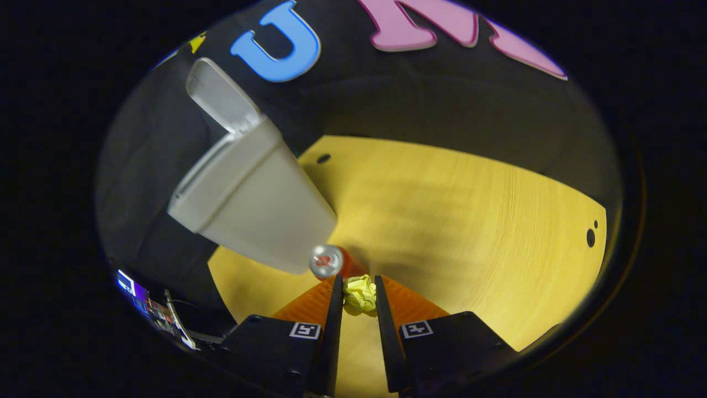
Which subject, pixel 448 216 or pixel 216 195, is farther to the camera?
pixel 448 216

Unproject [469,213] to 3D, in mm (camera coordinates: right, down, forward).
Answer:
(224, 21, 294)

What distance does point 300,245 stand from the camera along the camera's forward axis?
11.74 inches

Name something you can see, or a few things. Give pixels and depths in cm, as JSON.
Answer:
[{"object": "open bin", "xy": [249, 204], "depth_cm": 19.6}, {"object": "pop can", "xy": [330, 261], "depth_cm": 21.4}, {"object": "worktop", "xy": [469, 210], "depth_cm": 29.6}, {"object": "crumpled paper", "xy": [359, 292], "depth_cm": 12.5}]

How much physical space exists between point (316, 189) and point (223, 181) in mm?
157

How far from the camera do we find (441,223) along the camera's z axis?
299 millimetres

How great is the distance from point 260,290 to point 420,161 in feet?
1.748

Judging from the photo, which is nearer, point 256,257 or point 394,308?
point 394,308

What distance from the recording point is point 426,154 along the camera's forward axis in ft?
1.373

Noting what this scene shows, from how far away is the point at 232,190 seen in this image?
0.562 feet

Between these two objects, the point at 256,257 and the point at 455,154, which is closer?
the point at 256,257

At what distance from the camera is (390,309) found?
86 millimetres

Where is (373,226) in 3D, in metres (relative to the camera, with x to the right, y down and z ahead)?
(0.037, 0.052, 0.339)

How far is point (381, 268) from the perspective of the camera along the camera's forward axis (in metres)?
0.285

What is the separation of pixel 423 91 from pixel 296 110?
1.170ft

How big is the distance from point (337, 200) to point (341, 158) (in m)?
0.171

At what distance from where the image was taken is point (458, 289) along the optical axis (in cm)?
22.0

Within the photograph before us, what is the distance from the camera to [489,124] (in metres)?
0.285
